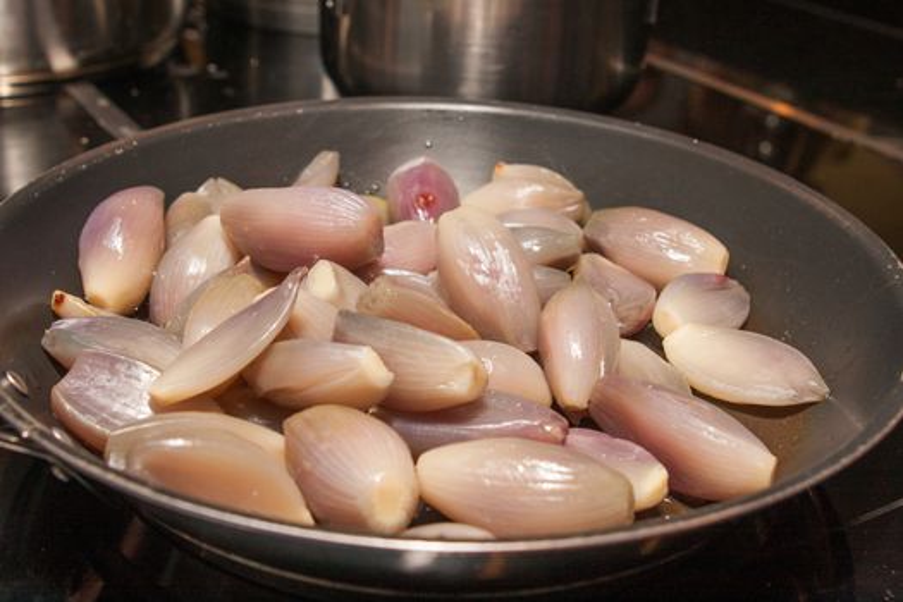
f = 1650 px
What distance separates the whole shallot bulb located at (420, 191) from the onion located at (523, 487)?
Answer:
It's about 15.3 centimeters.
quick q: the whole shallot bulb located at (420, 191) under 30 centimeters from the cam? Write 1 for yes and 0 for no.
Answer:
0
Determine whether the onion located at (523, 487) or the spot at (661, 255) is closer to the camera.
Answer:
The onion located at (523, 487) is nearer.
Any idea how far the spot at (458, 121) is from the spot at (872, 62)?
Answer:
approx 31.2 centimeters
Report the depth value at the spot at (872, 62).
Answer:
Close to 81.2 centimeters.
